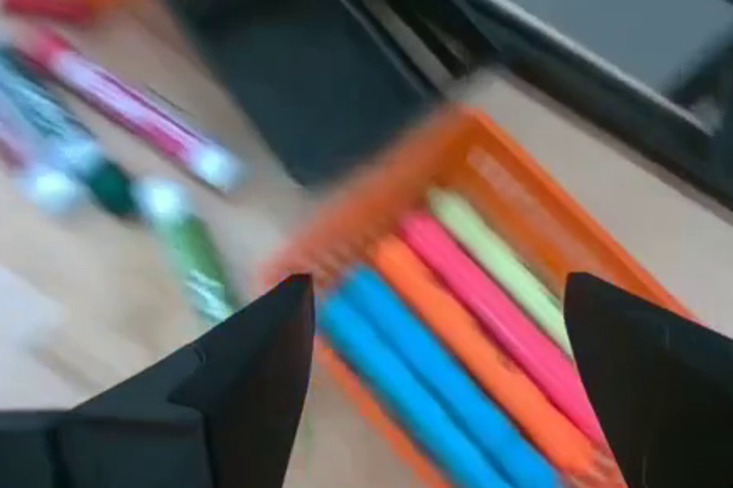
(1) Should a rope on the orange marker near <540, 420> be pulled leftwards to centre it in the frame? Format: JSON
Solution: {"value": "yes"}
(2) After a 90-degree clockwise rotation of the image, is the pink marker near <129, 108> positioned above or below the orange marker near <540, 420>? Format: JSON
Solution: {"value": "above"}
